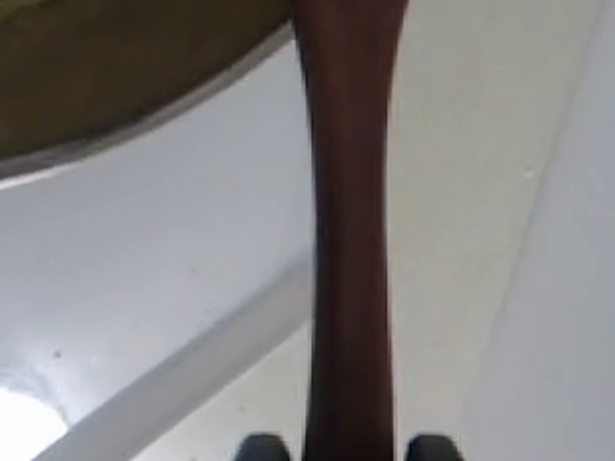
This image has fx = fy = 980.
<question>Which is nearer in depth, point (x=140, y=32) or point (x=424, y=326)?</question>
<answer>Point (x=140, y=32)</answer>
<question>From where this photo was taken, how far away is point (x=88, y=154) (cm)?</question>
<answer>Roughly 12 centimetres</answer>
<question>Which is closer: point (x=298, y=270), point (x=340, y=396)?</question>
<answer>Point (x=340, y=396)</answer>
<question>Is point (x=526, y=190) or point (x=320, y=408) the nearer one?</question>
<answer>Point (x=320, y=408)</answer>
